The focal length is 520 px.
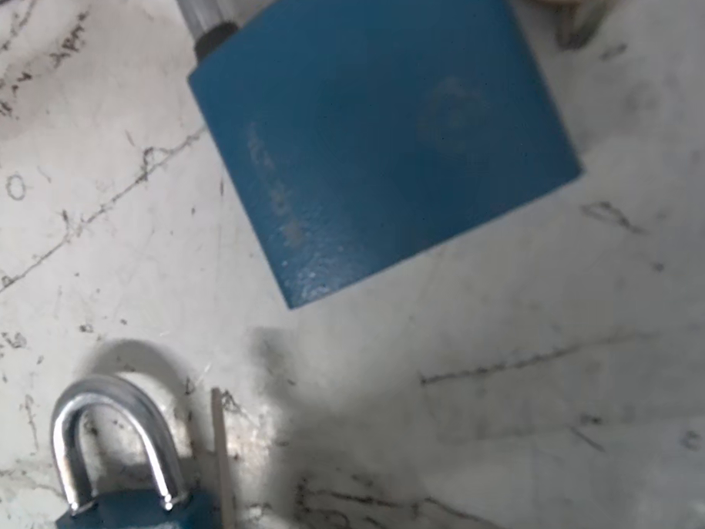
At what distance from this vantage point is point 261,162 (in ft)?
0.255

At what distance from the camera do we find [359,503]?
0.327 ft

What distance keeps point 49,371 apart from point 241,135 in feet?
0.250

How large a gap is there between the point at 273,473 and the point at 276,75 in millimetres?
71

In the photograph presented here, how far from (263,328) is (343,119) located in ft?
0.135

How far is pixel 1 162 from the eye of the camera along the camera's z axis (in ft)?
0.339

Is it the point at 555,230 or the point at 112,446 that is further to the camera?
the point at 112,446

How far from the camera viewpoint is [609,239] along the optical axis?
84 mm

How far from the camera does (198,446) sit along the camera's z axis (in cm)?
10.5

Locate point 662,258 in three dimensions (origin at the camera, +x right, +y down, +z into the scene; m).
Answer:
(0.042, -0.001, 0.084)

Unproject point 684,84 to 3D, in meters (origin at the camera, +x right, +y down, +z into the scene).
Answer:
(0.042, -0.022, 0.080)

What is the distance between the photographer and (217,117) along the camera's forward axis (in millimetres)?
78

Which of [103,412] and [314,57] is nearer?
[314,57]

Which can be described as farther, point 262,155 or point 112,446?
point 112,446

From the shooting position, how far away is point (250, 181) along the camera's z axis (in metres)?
0.079

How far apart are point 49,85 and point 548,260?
99 millimetres

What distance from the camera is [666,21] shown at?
0.258 feet

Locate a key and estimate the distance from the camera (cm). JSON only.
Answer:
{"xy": [223, 465], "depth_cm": 10.1}
